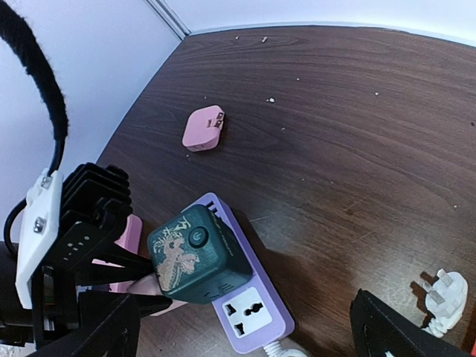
1. What's the sideways direction that gets the gripper clear of the pink adapter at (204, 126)?
right
2. Direction in the image for moving the pink adapter to the green cube socket? Answer up or down.
down
3. As the picture shows it, must the green cube socket be moved right or left so that it lines up with the unmoving gripper?
right
4. which direction in depth does the green cube socket travel to get to the pink adapter: farther from the camera or closer to it?
farther
